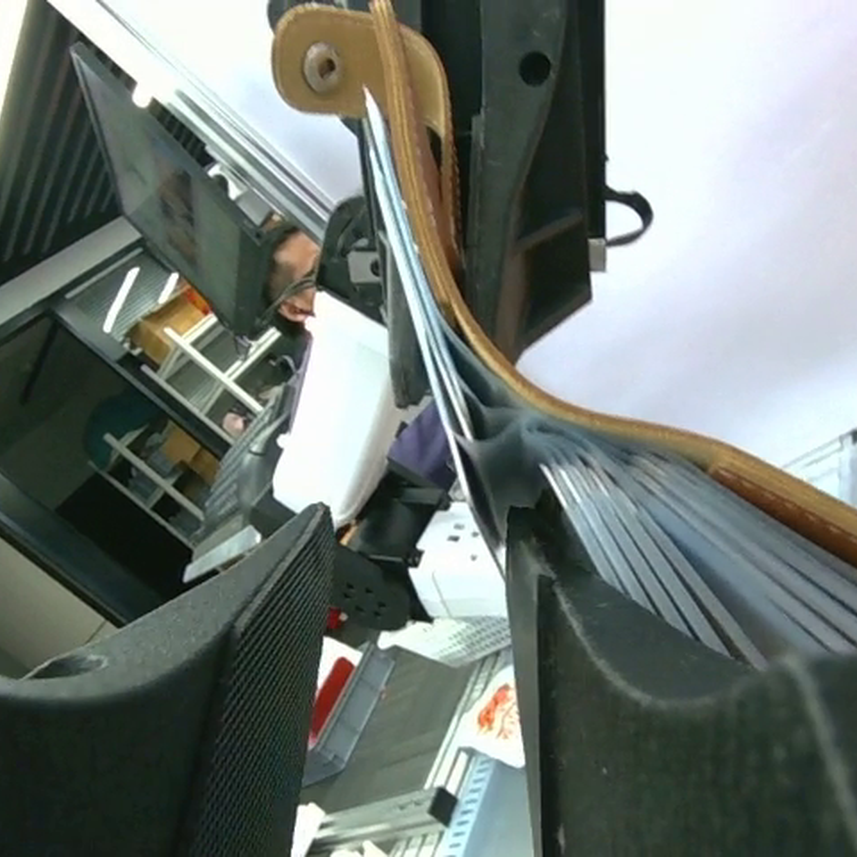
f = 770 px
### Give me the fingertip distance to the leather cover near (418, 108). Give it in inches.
Estimated at 4.0in.

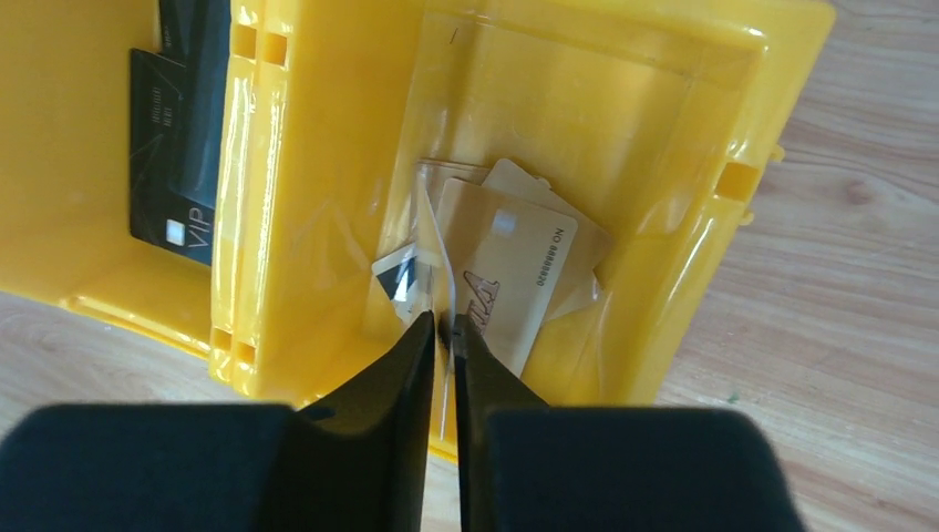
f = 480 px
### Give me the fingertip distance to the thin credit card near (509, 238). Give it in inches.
Estimated at 2.1in.

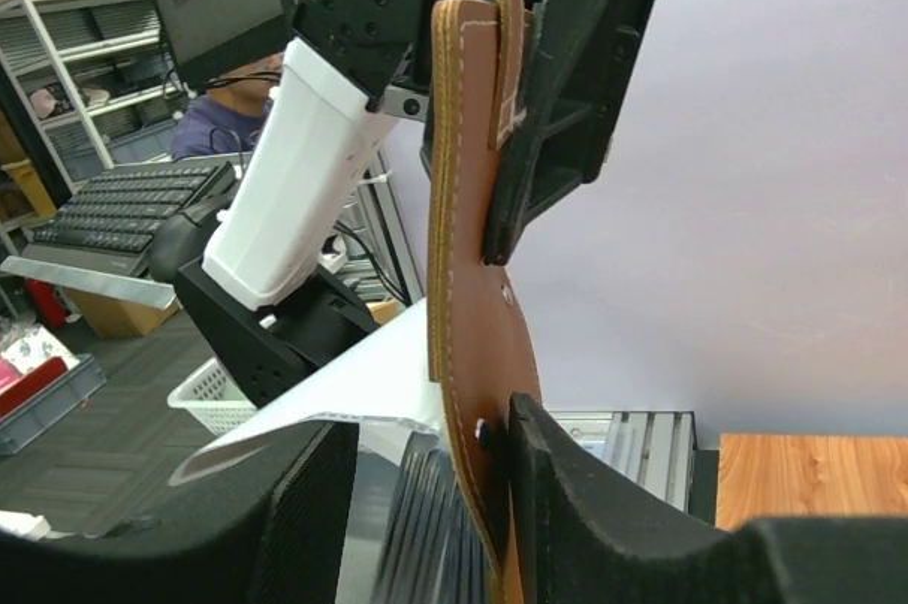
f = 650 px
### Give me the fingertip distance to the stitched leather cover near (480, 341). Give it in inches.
Estimated at 0.9in.

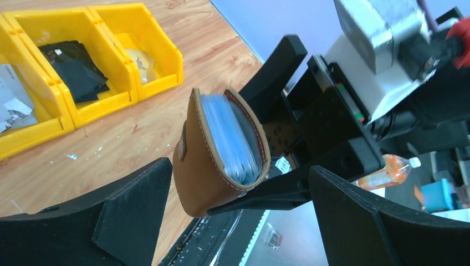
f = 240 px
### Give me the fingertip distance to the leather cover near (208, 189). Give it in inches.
Estimated at 1.0in.

